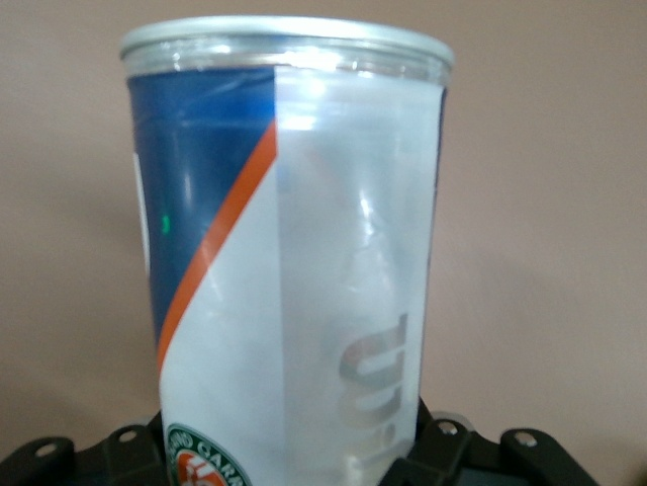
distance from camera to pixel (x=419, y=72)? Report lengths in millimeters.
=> I'd estimate 94 millimeters.
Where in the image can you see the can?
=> (x=289, y=253)
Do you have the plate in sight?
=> No
